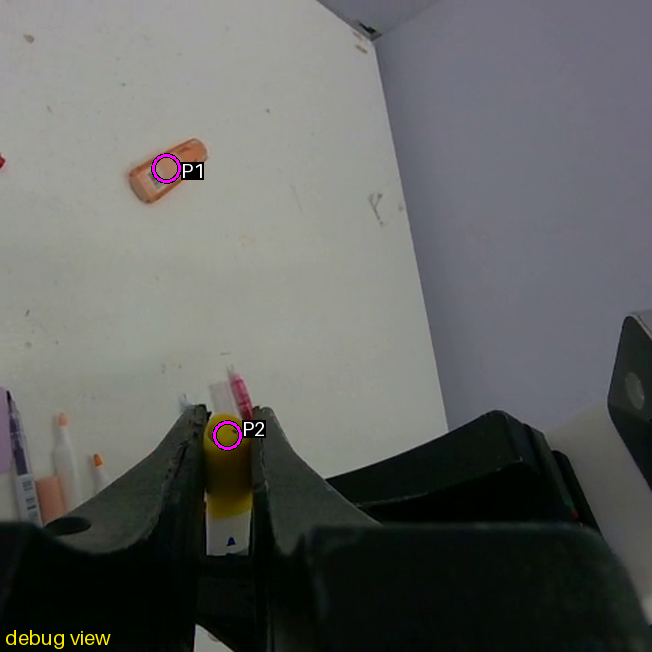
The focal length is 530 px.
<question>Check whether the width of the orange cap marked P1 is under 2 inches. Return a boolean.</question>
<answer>True</answer>
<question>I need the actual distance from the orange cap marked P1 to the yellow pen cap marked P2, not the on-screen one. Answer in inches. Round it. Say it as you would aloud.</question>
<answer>Twelve inches</answer>
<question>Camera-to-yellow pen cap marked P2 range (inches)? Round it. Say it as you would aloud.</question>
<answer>Five inches</answer>
